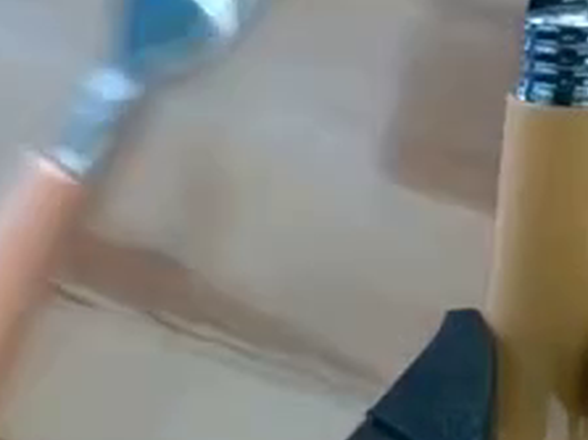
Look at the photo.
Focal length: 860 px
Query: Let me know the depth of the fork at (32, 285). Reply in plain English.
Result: Estimated at 21.1 cm.
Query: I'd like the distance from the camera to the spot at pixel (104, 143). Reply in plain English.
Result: 20.0 cm, roughly.
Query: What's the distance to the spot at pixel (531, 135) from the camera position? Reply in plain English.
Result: 9.3 cm or so.
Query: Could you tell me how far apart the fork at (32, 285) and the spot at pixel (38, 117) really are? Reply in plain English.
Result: Approximately 3.9 cm.
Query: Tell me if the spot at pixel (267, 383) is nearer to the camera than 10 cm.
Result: nope
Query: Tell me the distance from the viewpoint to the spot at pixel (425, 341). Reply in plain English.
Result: Roughly 18.3 cm.
